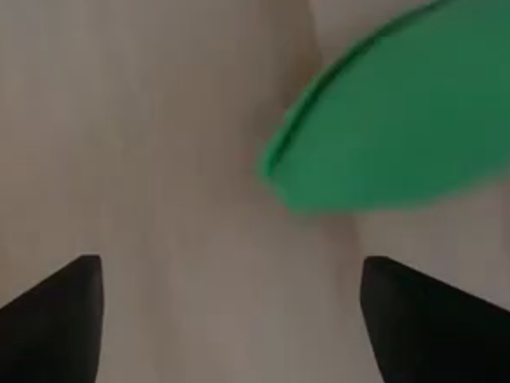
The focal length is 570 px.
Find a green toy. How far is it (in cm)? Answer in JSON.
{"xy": [463, 86], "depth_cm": 14.2}
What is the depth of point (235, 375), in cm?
19.2
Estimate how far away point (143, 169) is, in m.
0.179
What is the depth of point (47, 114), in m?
0.176
